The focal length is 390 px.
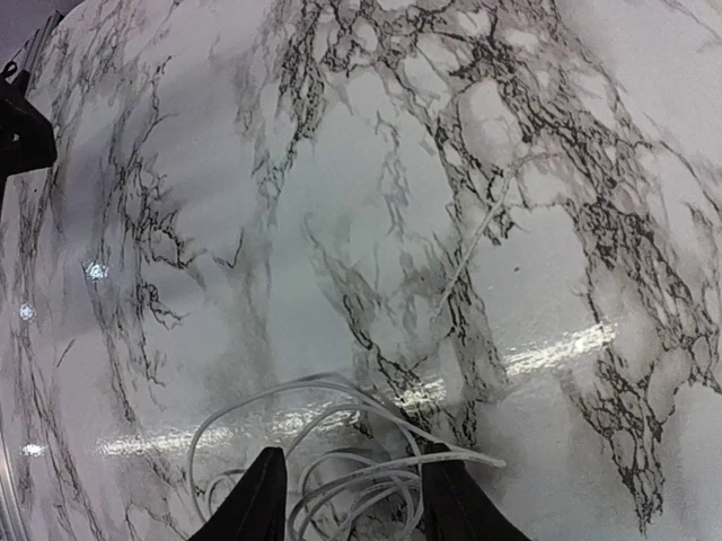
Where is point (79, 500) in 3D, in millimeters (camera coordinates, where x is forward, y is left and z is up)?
(163, 162, -139)

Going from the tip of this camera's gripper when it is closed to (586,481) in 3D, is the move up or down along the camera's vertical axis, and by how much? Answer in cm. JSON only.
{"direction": "down", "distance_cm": 2.0}

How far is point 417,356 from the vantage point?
0.128 m

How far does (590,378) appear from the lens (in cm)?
10.9

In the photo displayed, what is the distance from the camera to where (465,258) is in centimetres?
13.0

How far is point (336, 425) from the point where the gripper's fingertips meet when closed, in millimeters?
38

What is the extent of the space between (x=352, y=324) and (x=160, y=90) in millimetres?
184

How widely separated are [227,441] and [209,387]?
24mm

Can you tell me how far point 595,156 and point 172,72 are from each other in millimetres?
230

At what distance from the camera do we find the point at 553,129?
128 millimetres

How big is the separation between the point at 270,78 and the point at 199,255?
9.3cm

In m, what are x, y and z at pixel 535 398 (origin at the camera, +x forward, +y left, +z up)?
(0.113, -0.060, -0.043)

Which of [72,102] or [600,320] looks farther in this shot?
[72,102]

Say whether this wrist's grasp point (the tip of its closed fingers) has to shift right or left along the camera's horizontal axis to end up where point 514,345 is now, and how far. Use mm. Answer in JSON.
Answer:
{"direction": "right", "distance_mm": 53}

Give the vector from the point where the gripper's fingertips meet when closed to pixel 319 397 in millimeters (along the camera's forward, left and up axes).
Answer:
(41, 13, 5)

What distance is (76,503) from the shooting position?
16.4 centimetres

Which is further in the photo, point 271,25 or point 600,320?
point 271,25

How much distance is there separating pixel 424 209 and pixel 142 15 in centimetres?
28.9

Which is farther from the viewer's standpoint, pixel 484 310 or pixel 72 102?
pixel 72 102

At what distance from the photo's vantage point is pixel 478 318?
0.408ft

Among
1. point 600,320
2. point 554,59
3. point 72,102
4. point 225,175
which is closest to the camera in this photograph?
point 600,320

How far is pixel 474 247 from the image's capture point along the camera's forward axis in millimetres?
129

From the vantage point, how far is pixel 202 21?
206mm

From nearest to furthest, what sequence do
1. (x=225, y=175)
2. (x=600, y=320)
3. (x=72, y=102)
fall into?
(x=600, y=320)
(x=225, y=175)
(x=72, y=102)

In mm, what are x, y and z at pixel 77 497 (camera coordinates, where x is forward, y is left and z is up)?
(164, 164, -138)

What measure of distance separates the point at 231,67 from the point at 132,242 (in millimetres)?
107

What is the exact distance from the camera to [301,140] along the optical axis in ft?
0.523
